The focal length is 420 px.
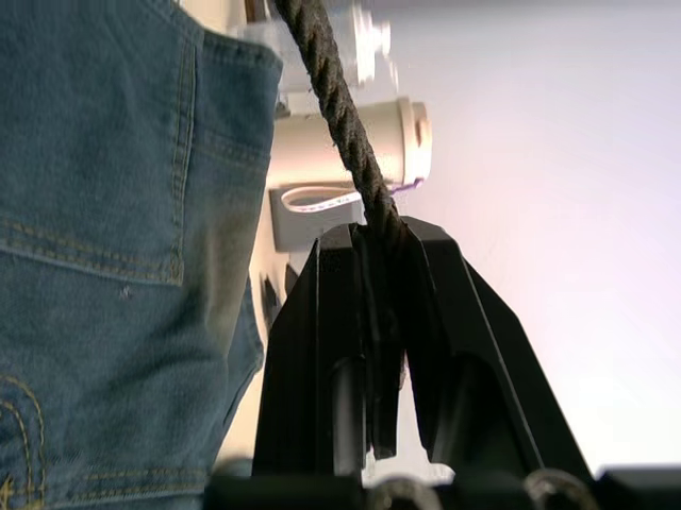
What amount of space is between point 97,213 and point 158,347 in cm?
6.9

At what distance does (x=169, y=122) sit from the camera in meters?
0.222

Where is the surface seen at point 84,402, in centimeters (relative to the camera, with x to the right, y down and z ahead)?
(-9.0, 5.4, 14.7)

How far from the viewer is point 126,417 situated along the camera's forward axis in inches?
6.55

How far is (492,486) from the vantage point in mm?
54

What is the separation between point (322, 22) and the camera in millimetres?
74

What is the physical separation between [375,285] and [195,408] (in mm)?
175

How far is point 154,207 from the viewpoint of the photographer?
0.209 m

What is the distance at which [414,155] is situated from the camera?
0.397 m

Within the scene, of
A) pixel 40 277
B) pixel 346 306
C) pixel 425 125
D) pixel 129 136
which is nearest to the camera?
pixel 346 306

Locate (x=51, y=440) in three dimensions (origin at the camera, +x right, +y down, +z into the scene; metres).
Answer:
(-0.091, 0.060, 0.132)

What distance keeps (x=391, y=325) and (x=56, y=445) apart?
0.129 metres

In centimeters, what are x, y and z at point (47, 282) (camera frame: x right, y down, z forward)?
(-9.8, 1.1, 14.0)

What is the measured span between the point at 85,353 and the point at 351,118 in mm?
138

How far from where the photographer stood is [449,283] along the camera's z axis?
66 mm

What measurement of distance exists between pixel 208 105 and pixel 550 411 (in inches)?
9.55

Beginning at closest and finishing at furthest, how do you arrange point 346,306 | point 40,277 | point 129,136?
point 346,306 < point 40,277 < point 129,136

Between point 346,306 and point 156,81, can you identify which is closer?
point 346,306

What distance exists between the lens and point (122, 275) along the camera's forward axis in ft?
0.592

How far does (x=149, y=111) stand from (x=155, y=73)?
2.1 cm

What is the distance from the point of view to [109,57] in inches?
7.01

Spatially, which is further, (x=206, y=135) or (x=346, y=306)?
(x=206, y=135)
